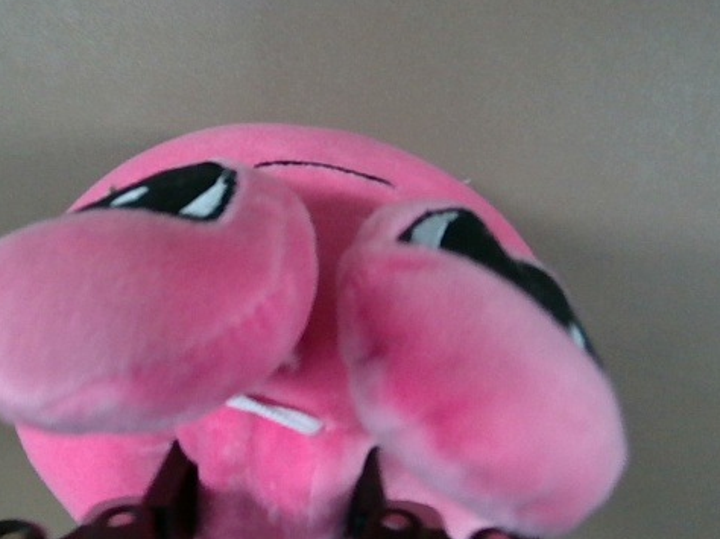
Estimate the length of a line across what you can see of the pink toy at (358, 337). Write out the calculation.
Real span ≈ 18.9 cm
Edge pixels: (71, 510), (521, 241)
Span in the image = √((521 − 71)² + (510 − 241)²) = 524 px
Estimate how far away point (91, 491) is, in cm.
17.1
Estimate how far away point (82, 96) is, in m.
0.24
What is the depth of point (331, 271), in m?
0.15
